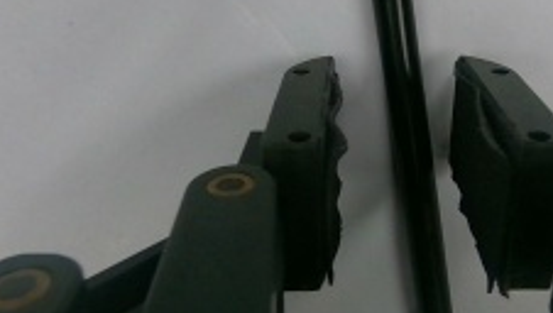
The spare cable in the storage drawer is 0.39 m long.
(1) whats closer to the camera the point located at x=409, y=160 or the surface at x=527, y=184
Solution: The surface at x=527, y=184.
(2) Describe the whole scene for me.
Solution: Two dark gripper fingers with worn, ragged inner pads sit on either side of a thin, glossy black rod. Part of the gripper's linkage, with brass-coloured rings at the joints, shows at the lower left. The background is a plain light grey surface.
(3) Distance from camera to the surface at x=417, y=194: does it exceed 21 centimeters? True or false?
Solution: False.
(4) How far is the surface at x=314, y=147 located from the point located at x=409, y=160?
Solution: Around 3.8 centimeters.
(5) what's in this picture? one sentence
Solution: An open robot gripper with a slim black rod between its two fingers, over a plain grey surface.
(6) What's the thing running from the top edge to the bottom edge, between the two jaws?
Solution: A thin, glossy black rod
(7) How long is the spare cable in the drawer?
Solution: 0.39 m
